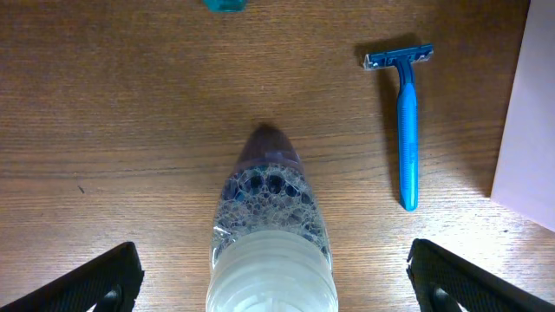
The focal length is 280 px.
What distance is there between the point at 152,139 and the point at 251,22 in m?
0.105

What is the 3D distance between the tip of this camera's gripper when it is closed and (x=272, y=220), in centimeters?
1.2

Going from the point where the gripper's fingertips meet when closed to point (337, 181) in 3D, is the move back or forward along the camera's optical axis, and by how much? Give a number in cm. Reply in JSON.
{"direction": "forward", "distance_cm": 11.3}

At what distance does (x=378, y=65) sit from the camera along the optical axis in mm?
184

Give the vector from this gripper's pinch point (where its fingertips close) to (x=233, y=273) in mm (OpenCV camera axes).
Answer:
(-12, 1, -11)

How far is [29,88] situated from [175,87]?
0.100m

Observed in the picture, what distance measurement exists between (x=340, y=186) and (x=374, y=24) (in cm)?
11.4

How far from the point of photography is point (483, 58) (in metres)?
0.191

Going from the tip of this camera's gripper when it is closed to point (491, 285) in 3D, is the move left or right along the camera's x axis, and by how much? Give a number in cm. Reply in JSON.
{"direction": "right", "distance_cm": 4.9}

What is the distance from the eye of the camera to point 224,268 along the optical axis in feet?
0.289

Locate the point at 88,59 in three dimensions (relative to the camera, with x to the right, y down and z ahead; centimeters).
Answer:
(-12.8, -6.6, 18.8)

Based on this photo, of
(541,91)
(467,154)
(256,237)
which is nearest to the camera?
(256,237)

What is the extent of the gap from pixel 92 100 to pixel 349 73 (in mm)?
178

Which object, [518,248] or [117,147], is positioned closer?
[117,147]

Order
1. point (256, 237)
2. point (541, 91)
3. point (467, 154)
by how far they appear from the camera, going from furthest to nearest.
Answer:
point (467, 154)
point (541, 91)
point (256, 237)

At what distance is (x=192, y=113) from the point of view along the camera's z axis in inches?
7.73

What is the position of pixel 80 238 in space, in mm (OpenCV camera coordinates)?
(-152, 63, 215)

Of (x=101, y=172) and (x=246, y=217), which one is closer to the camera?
(x=246, y=217)

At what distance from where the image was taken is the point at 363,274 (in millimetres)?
225

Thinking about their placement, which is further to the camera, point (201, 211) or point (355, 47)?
point (201, 211)

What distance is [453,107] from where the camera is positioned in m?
0.197

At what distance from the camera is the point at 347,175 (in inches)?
8.15

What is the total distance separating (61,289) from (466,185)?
0.241 meters

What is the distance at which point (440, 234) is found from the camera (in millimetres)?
218

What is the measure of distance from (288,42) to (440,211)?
169 mm

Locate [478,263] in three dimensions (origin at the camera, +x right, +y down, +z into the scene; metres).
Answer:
(0.161, 0.086, 0.224)

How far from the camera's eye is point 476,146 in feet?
0.669
